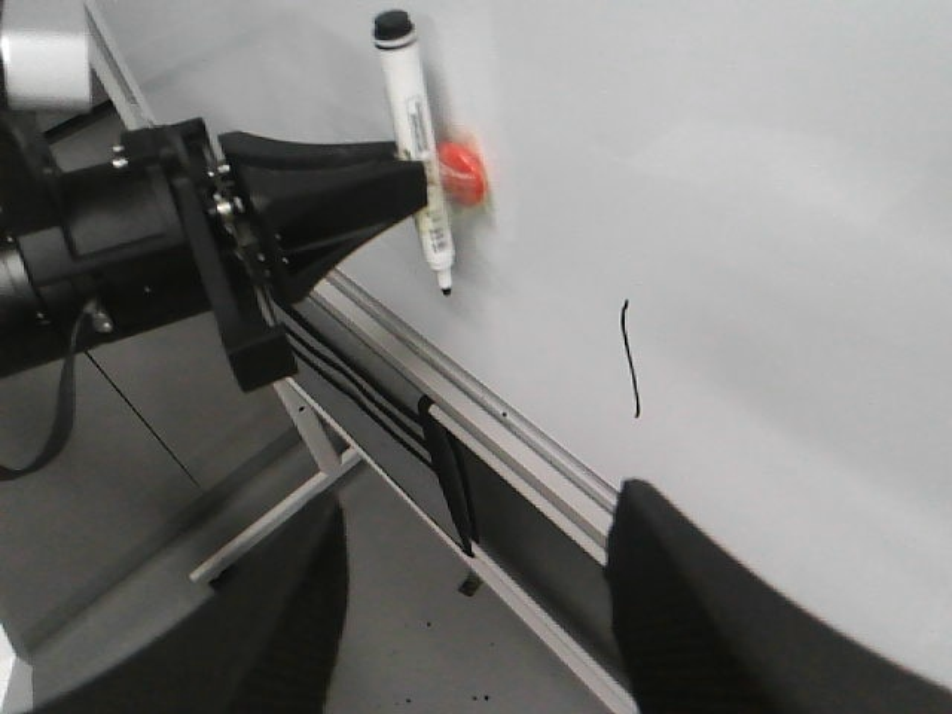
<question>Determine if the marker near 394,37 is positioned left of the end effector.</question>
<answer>yes</answer>
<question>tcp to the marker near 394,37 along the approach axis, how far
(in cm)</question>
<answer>17.6 centimetres</answer>
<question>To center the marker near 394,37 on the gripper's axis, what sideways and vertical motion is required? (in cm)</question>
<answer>2.8 centimetres to the left; 8.0 centimetres up</answer>
